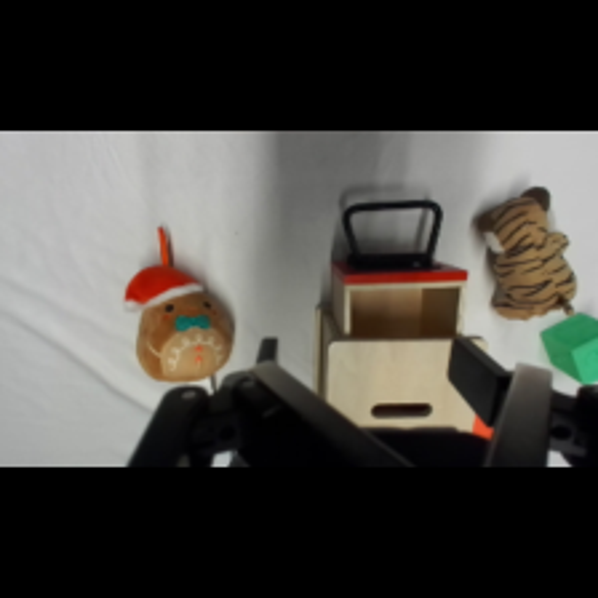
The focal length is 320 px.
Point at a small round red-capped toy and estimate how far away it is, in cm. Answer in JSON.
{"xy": [185, 335], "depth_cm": 33.1}
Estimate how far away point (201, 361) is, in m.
0.339
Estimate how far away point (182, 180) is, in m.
0.358
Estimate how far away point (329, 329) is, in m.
0.345
